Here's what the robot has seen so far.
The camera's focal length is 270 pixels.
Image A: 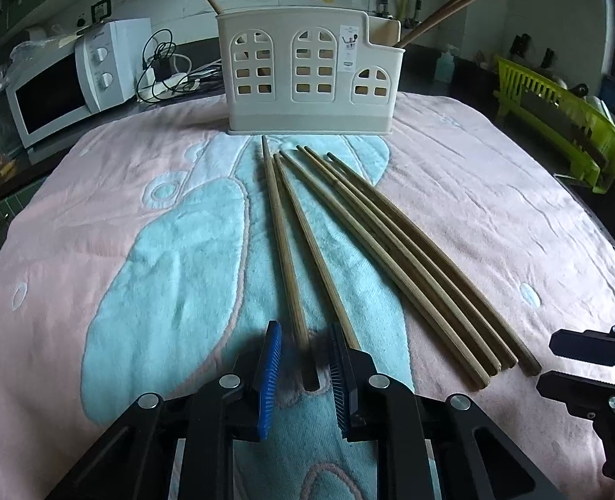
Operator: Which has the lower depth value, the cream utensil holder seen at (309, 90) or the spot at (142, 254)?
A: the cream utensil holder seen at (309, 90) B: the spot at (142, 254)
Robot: B
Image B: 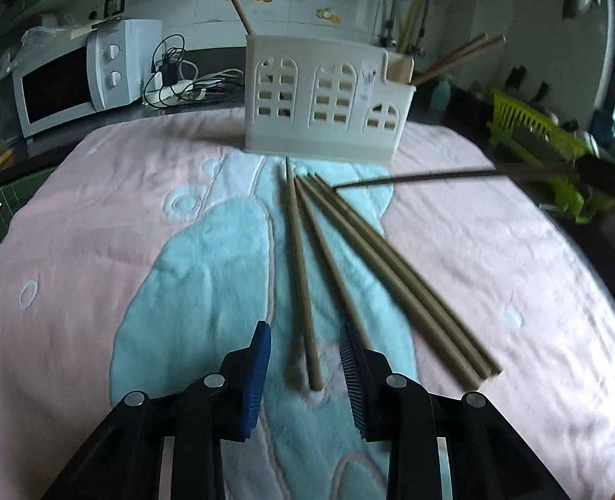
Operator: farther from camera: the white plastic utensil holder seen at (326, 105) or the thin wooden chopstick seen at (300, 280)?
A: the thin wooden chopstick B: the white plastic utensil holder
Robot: B
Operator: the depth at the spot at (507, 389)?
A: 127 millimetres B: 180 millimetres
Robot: A
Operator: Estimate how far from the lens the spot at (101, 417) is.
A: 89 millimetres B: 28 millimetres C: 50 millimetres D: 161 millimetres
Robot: A
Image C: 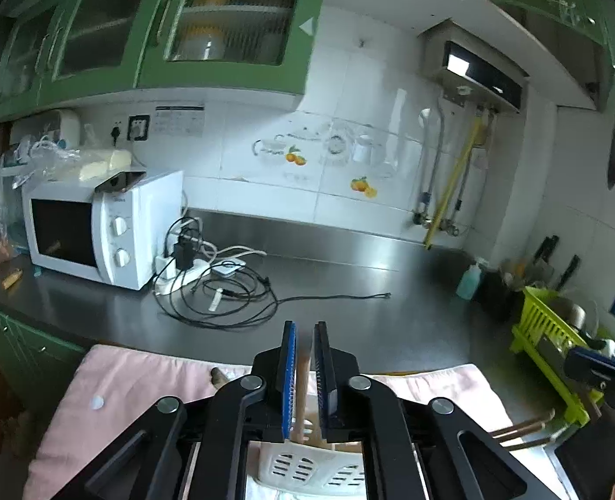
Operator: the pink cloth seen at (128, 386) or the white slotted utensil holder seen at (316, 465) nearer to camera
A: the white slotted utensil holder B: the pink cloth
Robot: A
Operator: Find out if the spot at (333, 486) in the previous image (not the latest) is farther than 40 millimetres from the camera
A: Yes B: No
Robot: A
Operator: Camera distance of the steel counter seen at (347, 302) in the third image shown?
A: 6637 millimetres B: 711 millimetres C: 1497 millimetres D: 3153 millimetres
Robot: B
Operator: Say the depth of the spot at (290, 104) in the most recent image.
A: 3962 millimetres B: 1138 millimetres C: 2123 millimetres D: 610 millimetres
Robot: D
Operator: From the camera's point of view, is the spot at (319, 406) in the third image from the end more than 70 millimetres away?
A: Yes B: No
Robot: A
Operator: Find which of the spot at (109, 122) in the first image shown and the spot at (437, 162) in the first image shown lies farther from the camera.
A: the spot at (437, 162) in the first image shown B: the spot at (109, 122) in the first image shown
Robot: B
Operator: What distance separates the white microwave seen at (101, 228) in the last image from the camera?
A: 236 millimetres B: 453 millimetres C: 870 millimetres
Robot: B
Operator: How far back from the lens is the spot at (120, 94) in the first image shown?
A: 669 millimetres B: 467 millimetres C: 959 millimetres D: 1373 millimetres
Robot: B
